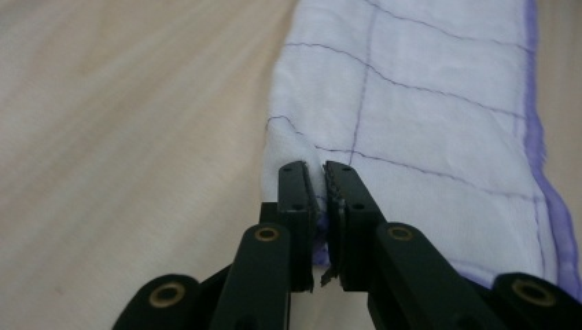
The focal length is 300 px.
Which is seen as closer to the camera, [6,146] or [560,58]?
[6,146]

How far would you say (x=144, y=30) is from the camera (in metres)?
0.143

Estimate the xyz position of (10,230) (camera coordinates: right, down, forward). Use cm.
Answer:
(-9.6, 2.2, 10.1)

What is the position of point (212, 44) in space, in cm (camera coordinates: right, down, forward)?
(-3.9, -5.9, 14.6)

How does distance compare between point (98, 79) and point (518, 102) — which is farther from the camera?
point (518, 102)

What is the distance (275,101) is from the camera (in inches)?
5.06

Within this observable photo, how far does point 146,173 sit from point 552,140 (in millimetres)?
196

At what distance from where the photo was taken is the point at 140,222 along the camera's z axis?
108 mm

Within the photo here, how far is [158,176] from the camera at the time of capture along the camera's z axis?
11.6cm

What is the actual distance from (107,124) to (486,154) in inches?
6.65

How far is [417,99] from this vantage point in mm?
158

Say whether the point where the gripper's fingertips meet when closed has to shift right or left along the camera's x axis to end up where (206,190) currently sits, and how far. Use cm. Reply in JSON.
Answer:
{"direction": "left", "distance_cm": 4.3}

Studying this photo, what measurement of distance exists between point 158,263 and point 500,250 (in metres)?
0.126

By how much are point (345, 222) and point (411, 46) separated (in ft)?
0.461

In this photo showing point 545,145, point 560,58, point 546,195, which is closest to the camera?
point 546,195

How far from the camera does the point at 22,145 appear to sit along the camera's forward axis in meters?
0.113

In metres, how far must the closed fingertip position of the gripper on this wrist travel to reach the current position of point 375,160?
0.034

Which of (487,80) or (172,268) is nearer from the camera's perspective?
(172,268)

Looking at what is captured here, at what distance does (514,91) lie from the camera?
0.165 meters

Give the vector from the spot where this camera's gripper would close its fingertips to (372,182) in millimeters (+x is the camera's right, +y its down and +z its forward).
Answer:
(24, 0, 11)

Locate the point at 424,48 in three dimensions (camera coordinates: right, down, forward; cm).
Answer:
(7.9, -6.8, 17.4)

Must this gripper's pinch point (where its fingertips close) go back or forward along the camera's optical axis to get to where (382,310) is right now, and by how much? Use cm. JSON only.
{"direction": "back", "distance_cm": 4.8}

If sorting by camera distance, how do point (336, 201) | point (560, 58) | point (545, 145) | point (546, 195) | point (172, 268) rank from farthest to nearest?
1. point (560, 58)
2. point (545, 145)
3. point (546, 195)
4. point (172, 268)
5. point (336, 201)

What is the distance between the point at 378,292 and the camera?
67 millimetres

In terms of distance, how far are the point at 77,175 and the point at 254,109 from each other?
7.4 centimetres

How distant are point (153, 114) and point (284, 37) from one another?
7.5 cm

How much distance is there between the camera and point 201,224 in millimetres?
111
